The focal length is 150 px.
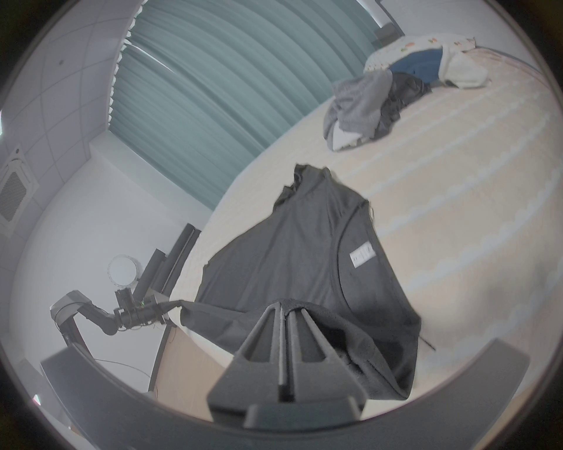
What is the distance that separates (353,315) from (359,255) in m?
0.077

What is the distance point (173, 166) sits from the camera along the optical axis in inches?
80.13

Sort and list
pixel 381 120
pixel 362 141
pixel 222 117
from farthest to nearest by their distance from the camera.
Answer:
pixel 222 117 → pixel 362 141 → pixel 381 120

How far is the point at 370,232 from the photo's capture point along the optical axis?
18.8 centimetres

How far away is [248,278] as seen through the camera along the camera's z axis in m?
0.331

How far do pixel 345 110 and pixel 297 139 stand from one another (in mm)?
541

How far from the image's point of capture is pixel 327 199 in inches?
10.89

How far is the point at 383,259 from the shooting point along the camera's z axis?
0.514 feet

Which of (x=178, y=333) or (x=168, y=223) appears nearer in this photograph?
(x=178, y=333)

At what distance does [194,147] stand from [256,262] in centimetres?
212.2

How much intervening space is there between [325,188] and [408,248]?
0.681 feet

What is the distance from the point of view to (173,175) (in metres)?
2.177

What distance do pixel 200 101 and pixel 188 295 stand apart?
1869 millimetres

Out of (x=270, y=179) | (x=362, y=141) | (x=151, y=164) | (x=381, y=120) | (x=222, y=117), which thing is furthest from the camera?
(x=151, y=164)

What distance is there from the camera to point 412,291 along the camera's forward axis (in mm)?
115

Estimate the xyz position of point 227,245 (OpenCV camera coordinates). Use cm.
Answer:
(-20.5, 7.6, 55.9)

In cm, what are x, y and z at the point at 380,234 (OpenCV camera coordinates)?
(13.1, 1.2, 17.8)

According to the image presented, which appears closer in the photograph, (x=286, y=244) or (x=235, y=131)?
(x=286, y=244)

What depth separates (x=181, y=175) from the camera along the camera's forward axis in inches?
84.93

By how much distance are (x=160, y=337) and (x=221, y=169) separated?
2.827 m

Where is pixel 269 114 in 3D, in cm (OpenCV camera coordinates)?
(-12.1, -112.0, 133.8)

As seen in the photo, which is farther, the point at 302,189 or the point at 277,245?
the point at 302,189

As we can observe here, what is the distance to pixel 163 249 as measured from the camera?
207.0 cm
